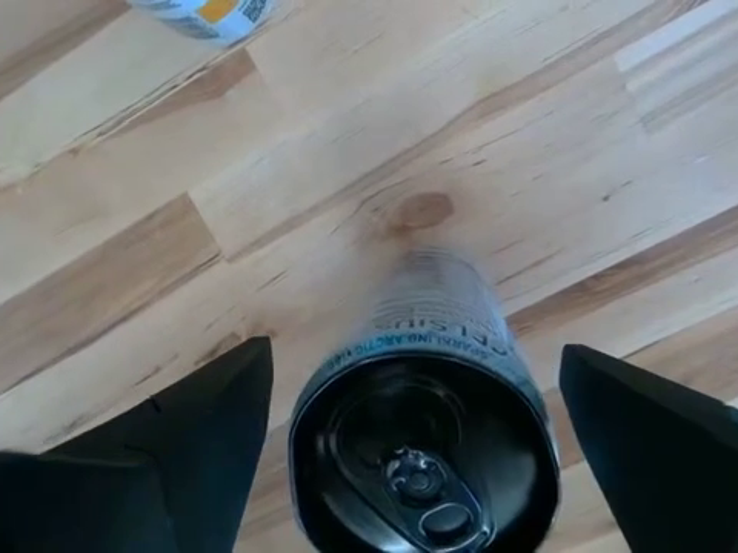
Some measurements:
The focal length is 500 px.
Question: Who's closer to the camera, pixel column 291, row 245 or pixel column 142, row 407?
Answer: pixel column 142, row 407

Question: Who's closer to the camera, pixel column 179, row 174 or pixel column 689, row 56?
Answer: pixel column 689, row 56

Question: At what distance from the camera does pixel column 523, row 231 appear (m)? A rough figure will do.
Answer: 0.24

Question: how far apart pixel column 311, row 140 and pixel column 523, row 231
Measure in m. A rough figure will do.
Answer: 0.11

Question: If you measured straight from pixel column 689, row 56 to pixel column 179, row 174 with a ruler, what would you get (m)? A rough figure will do.
Answer: 0.25

Question: Tell me the distance between the camera and pixel column 638, row 25. Measure in m. A rough figure will do.
Answer: 0.22

Question: Estimate the real-world distance between pixel column 638, row 25 and pixel column 142, row 407. Measure in m. A rough figure will do.
Answer: 0.25

